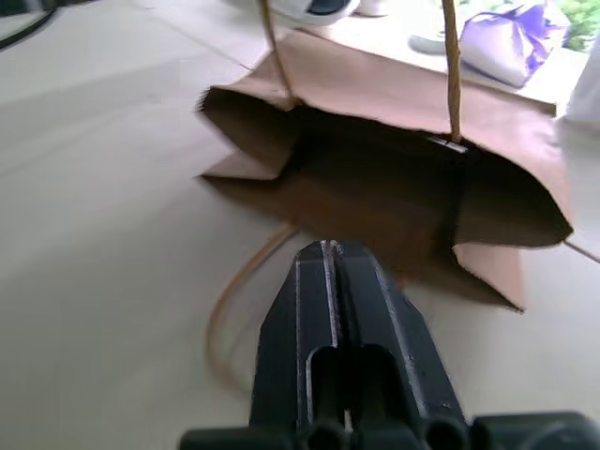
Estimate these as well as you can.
The distance from the camera to the spot at x=88, y=178 is 10.6 inches.
The camera depth at the spot at x=167, y=243 is 9.1 inches.
In camera coordinates, the spot at x=308, y=311 has a depth of 2.6 inches.
The distance between the lens and the spot at x=570, y=251 is 9.7 inches.
The spot at x=167, y=243 and the spot at x=88, y=178 sit about 3.7 inches from each other.
The estimated depth of the spot at x=457, y=297 from the camera is 8.4 inches.
